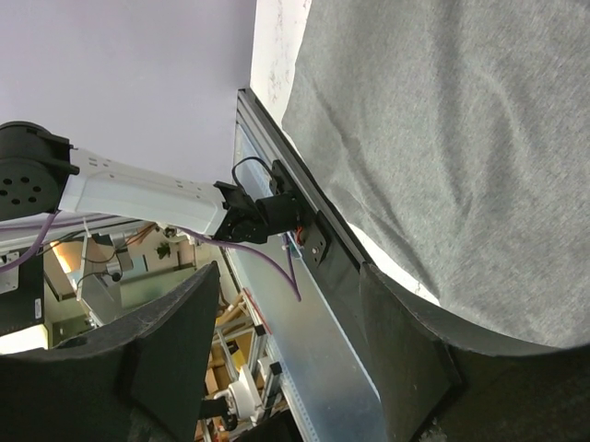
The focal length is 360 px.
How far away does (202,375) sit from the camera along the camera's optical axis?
12.0 cm

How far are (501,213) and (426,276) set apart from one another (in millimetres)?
108

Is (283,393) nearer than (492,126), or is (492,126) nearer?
(492,126)

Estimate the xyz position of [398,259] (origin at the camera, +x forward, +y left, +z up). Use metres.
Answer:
(0.374, -0.109, -0.039)

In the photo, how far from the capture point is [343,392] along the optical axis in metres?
0.594

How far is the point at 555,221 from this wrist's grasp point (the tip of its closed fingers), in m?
0.202

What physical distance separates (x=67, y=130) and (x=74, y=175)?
34.7 centimetres

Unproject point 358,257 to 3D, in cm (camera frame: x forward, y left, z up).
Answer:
(48.1, -8.6, -4.7)

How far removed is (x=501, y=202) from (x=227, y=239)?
1.217 feet

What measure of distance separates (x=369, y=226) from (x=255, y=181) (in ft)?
1.289

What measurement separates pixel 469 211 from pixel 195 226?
0.349 meters

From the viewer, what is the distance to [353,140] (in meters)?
0.427

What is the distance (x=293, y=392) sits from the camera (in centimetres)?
83.2

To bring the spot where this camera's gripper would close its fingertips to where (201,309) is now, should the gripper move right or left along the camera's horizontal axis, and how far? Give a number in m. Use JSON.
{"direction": "left", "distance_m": 0.028}

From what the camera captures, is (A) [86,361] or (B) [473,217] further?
(B) [473,217]

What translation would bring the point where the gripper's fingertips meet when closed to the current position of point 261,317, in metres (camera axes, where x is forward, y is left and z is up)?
(0.792, 0.082, -0.228)

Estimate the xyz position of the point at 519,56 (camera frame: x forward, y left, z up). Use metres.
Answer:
(0.239, -0.152, 0.111)

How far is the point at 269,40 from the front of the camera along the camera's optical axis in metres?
0.572

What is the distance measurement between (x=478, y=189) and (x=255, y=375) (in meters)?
0.974

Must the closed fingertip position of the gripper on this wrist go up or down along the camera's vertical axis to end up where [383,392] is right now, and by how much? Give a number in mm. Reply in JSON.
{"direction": "down", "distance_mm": 32}

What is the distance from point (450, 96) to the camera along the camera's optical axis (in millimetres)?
294

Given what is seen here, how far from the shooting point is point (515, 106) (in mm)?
248

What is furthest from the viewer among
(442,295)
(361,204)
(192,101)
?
(192,101)

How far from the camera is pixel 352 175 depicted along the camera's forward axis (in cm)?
42.9

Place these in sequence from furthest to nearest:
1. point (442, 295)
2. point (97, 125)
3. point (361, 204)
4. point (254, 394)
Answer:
1. point (254, 394)
2. point (97, 125)
3. point (361, 204)
4. point (442, 295)

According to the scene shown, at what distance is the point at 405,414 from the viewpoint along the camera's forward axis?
0.091 m

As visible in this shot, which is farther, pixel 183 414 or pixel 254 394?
pixel 254 394
